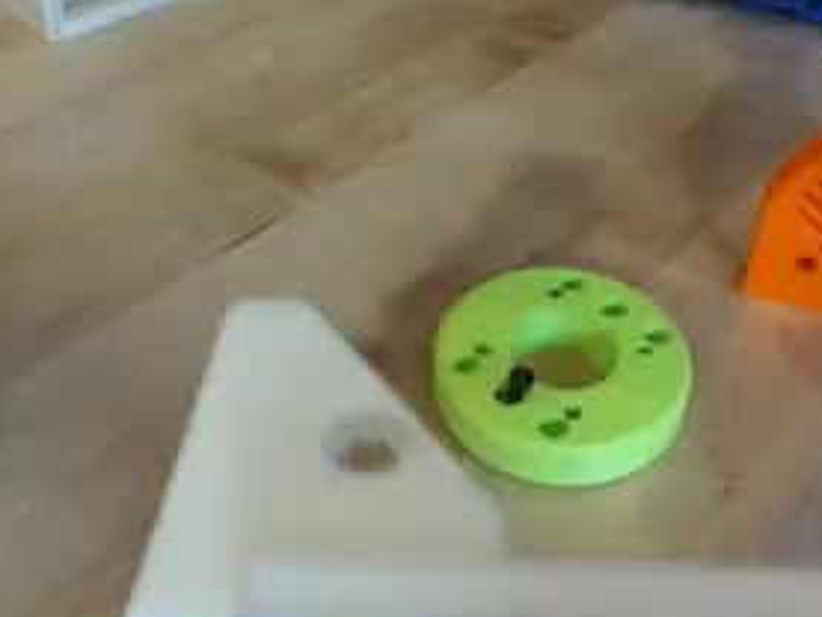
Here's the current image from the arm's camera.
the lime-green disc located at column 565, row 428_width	3.5 inches
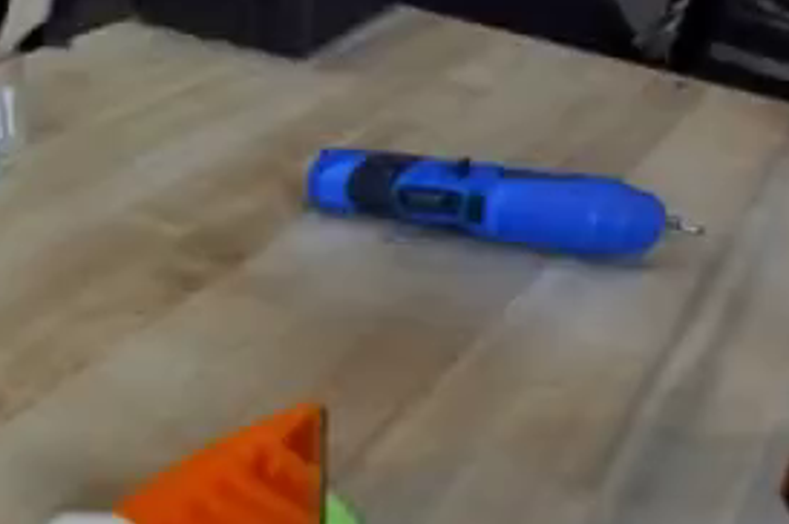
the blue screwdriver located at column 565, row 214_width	1.7 inches
